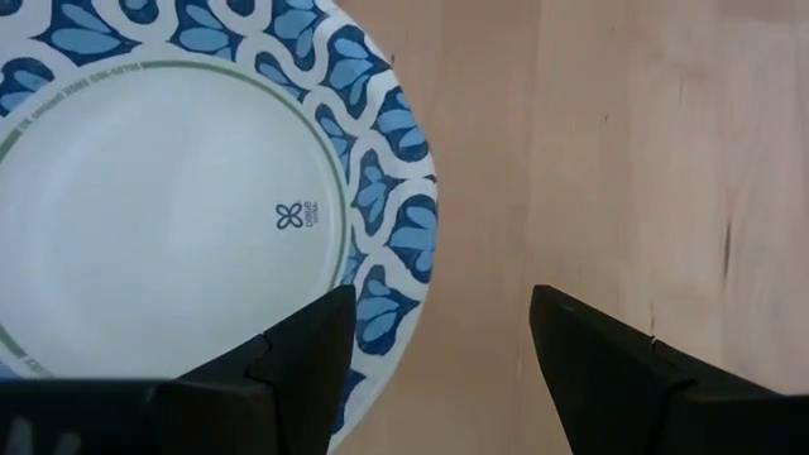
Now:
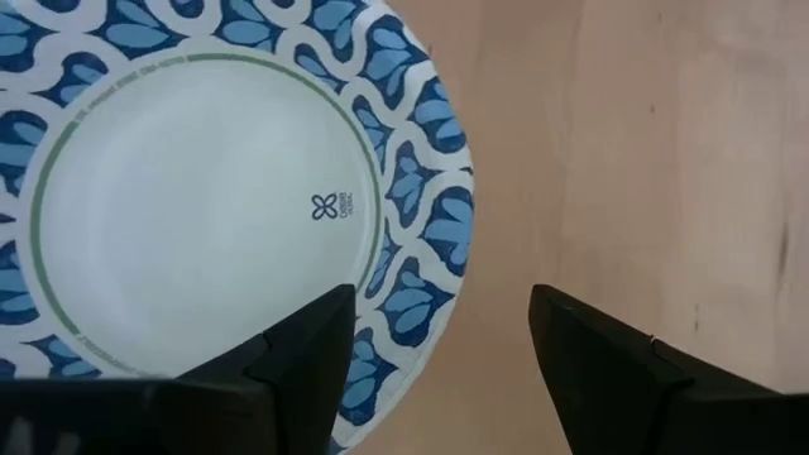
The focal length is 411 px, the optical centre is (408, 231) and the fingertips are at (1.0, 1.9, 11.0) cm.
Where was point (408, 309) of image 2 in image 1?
[374, 317]
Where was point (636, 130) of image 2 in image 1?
[591, 138]
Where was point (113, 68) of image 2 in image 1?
[59, 75]
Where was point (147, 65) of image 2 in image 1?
[98, 71]
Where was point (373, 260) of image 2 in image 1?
[340, 270]
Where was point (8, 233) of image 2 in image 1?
out of view
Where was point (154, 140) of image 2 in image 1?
[107, 149]
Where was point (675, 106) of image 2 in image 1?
[627, 115]
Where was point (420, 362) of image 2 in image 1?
[388, 370]
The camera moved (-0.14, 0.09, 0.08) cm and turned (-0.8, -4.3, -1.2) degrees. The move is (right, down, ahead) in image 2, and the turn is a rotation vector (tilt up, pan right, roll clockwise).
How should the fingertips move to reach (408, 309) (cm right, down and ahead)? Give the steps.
In image 1: (374, 317)
Lens distortion: small
Corrected for the turn = (374, 317) rotated by (0.8, 4.3, 1.2) degrees = (403, 310)
Disparity in x = 403 − 408 = -5 px, too small to triangulate
Estimated depth ≈ 13.4 cm
Right of the camera = (x − centre x) × depth / focal length = (408 − 408) × 13.4 / 411 = 0.0 cm
Down from the camera = (y − centre y) × depth / focal length = (309 − 231) × 13.4 / 411 = 2.5 cm
Offset = (right, down, depth) − fingertips = (0.0, 2.5, 13.4) − (1.0, 1.9, 11.0) = (-1.0, 0.6, 2.4) cm
Between the fingers? no
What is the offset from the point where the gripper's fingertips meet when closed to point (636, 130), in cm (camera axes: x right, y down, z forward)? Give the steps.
In image 1: (591, 138)
Lens distortion: small
Corrected for the turn = (591, 138) rotated by (0.8, 4.3, 1.2) degrees = (632, 133)
Disparity in x = 632 − 636 = -4 px, too small to triangulate
Estimated depth ≈ 19.4 cm
Right of the camera = (x − centre x) × depth / focal length = (636 − 408) × 19.4 / 411 = 10.8 cm
Down from the camera = (y − centre y) × depth / focal length = (130 − 231) × 19.4 / 411 = -4.8 cm
Offset = (right, down, depth) − fingertips = (10.8, -4.8, 19.4) − (1.0, 1.9, 11.0) = (9.8, -6.7, 8.4) cm
Between the fingers? no
